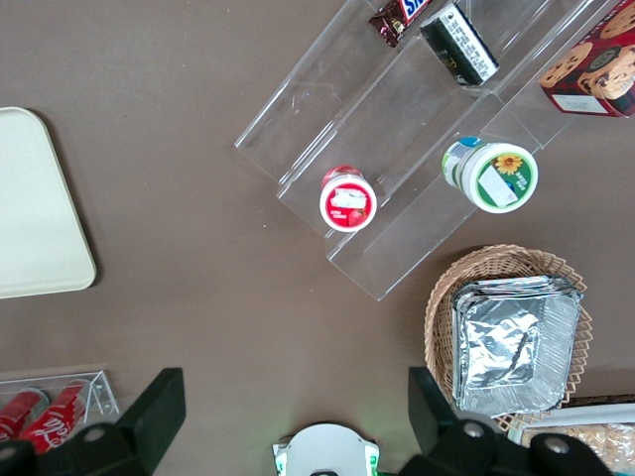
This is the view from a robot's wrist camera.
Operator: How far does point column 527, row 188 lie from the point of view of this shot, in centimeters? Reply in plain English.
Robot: Looking through the camera, point column 527, row 188 is about 29.7 cm away.
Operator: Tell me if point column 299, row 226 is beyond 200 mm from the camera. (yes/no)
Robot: Yes.
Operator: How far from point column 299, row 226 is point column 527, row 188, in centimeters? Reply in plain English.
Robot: The distance separating point column 527, row 188 and point column 299, row 226 is roughly 32.1 cm.
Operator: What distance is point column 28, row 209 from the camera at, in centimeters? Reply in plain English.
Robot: Seen from the camera, point column 28, row 209 lies at a depth of 54.3 cm.
